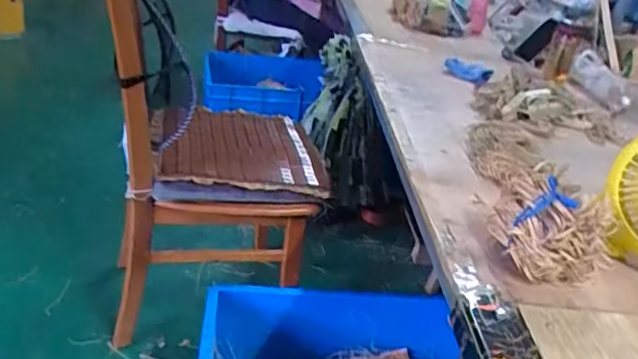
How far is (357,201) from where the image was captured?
7.967 feet

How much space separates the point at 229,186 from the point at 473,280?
674mm

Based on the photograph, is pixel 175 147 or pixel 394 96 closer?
pixel 175 147

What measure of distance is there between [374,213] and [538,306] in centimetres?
158.4

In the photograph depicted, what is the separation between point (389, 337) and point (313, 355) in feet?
0.594

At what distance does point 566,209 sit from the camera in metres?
0.724

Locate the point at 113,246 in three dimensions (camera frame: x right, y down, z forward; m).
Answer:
(-0.568, 0.184, 1.577)

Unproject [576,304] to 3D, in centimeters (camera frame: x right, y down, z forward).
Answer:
(32.7, 15.8, 72.3)

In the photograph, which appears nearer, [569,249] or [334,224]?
[569,249]

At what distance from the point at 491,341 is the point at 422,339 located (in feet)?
2.363

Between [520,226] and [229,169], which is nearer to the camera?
[520,226]

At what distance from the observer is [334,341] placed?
130.6cm

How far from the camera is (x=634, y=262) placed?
840mm

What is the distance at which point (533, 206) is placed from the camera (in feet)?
2.462

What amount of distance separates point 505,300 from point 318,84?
2.079 meters

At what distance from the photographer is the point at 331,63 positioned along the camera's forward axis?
2446 millimetres

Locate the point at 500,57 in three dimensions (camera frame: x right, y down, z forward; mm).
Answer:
(794, -533, 2489)

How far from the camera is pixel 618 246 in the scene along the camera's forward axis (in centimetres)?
82.5

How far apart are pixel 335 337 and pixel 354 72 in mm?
1254

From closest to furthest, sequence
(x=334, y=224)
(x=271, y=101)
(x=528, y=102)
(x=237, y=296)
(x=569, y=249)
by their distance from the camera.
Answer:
1. (x=569, y=249)
2. (x=237, y=296)
3. (x=528, y=102)
4. (x=334, y=224)
5. (x=271, y=101)

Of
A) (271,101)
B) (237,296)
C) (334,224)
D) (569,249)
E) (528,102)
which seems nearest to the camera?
(569,249)

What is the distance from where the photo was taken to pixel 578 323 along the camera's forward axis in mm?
691

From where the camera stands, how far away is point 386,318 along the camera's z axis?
4.297 ft
